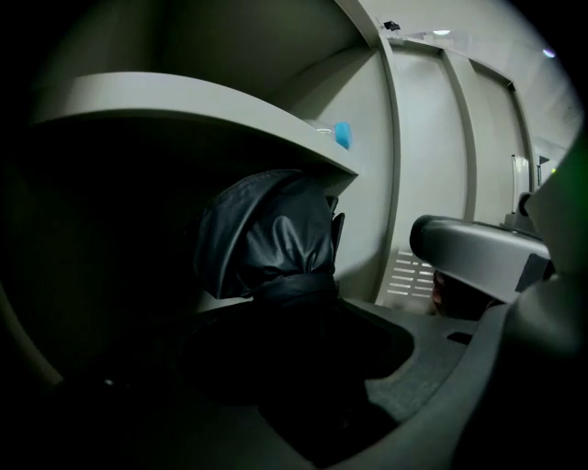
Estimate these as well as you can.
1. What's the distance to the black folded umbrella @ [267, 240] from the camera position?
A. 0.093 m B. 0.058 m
A
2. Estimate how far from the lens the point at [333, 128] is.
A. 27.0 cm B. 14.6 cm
B
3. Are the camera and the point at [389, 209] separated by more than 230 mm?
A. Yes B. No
B
